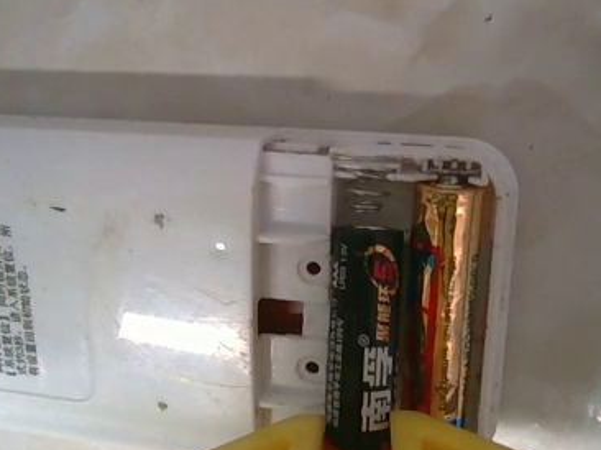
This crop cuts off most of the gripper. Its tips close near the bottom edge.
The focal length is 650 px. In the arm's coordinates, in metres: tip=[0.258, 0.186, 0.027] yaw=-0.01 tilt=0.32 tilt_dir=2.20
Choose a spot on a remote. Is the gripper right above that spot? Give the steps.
Remote: at (73, 278)
Where the gripper would land: (356, 446)
Offset right in the image ≈ -0.043 m
Offset up in the image ≈ 0.023 m
Image right, in the arm's axes = (cos(yaw), sin(yaw)) = (cos(-0.01), sin(-0.01)) = (1.000, -0.010)
Image up, in the arm's axes = (-sin(yaw), cos(yaw)) = (0.010, 1.000)
Move = offset right × image right + offset up × image up = -0.043 × (1.000, -0.010) + 0.023 × (0.010, 1.000) = (-0.043, 0.023) m
Target = tip + move = (0.258, 0.186) + (-0.043, 0.023) = (0.215, 0.209) m
Distance to move = √((-0.043)² + 0.023²) = 0.049 m
Lined up (within 0.02 m)? 0.049 ≥ 0.02, so no
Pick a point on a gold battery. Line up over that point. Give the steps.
Gold battery: at (454, 294)
Where the gripper would land: (356, 446)
Offset right in the image ≈ 0.014 m
Offset up in the image ≈ 0.022 m
Image right, in the arm's axes = (cos(yaw), sin(yaw)) = (cos(-0.01), sin(-0.01)) = (1.000, -0.010)
Image up, in the arm's axes = (-sin(yaw), cos(yaw)) = (0.010, 1.000)
Move = offset right × image right + offset up × image up = 0.014 × (1.000, -0.010) + 0.022 × (0.010, 1.000) = (0.014, 0.022) m
Target = tip + move = (0.258, 0.186) + (0.014, 0.022) = (0.272, 0.208) m
Distance to move = √(0.014² + 0.022²) = 0.026 m
Lined up to begin with (within 0.02 m)? 0.026 ≥ 0.02, so no
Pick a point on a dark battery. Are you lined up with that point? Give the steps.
Dark battery: at (363, 327)
Where the gripper would land: (356, 446)
Offset right in the image ≈ 0.002 m
Offset up in the image ≈ 0.018 m
Image right, in the arm's axes = (cos(yaw), sin(yaw)) = (cos(-0.01), sin(-0.01)) = (1.000, -0.010)
Image up, in the arm's axes = (-sin(yaw), cos(yaw)) = (0.010, 1.000)
Move = offset right × image right + offset up × image up = 0.002 × (1.000, -0.010) + 0.018 × (0.010, 1.000) = (0.002, 0.018) m
Target = tip + move = (0.258, 0.186) + (0.002, 0.018) = (0.260, 0.204) m
Distance to move = √(0.002² + 0.018²) = 0.018 m
Lined up (within 0.02 m)? 0.018 < 0.02, so yes
